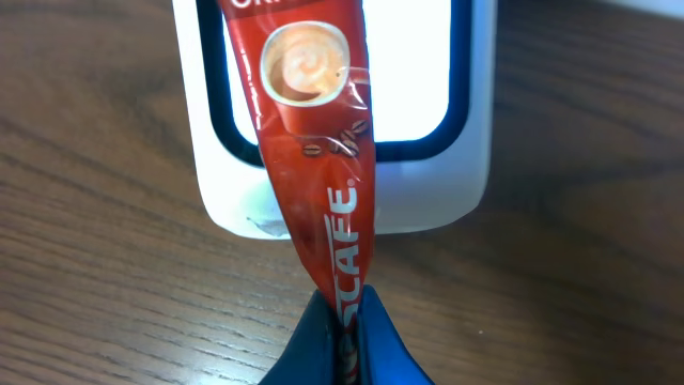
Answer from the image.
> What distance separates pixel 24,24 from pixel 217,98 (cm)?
16.2 centimetres
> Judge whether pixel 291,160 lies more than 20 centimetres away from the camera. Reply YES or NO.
NO
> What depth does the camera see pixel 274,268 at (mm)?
165 millimetres
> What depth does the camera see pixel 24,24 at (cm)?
17.6 centimetres
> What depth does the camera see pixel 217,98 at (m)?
0.095 metres
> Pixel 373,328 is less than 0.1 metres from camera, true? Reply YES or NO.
YES
